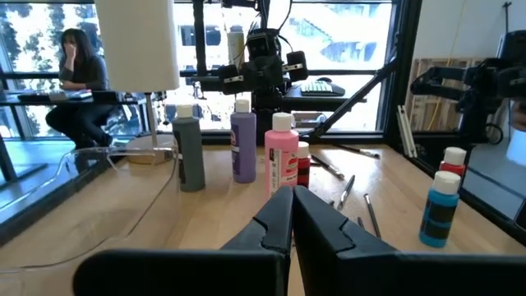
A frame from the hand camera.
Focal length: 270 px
With the grey bottle at (185,123) as the reference, the pink bottle at (282,138) lies to the right in the picture.
Seen from the camera, the offset of the pink bottle at (282,138) from the purple bottle at (243,117) is 6.3 centimeters to the right, 4.3 centimeters down and 11.6 centimeters back.
